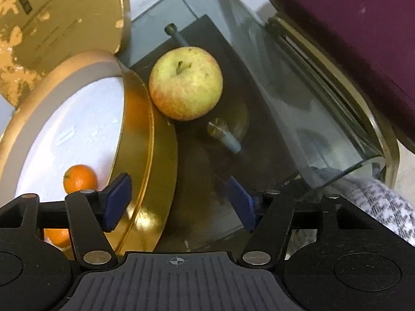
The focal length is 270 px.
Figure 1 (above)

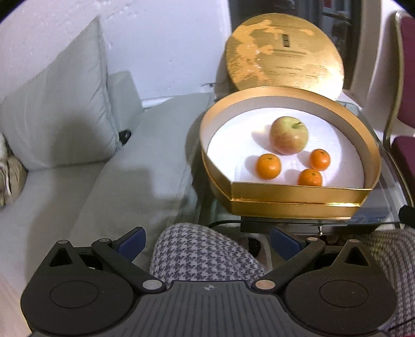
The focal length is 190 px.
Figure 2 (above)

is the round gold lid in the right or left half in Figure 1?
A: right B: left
B

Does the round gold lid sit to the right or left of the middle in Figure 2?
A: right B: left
A

